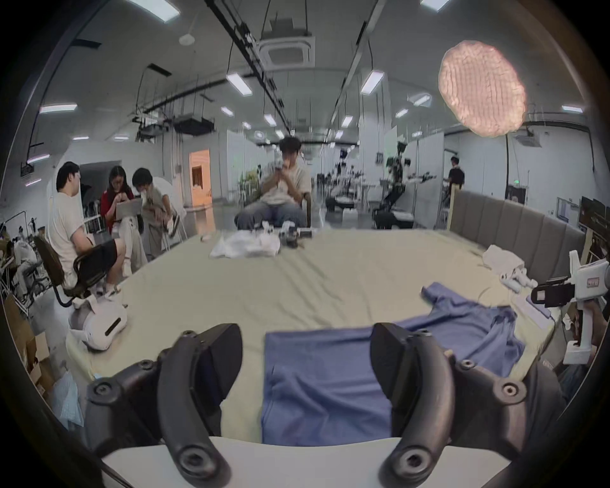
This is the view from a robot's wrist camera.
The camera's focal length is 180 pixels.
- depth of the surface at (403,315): 423 mm
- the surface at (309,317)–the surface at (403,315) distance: 259 mm
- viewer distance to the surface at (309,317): 438 mm
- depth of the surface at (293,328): 403 mm
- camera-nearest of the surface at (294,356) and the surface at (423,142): the surface at (294,356)
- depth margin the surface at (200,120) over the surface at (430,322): 4587 mm
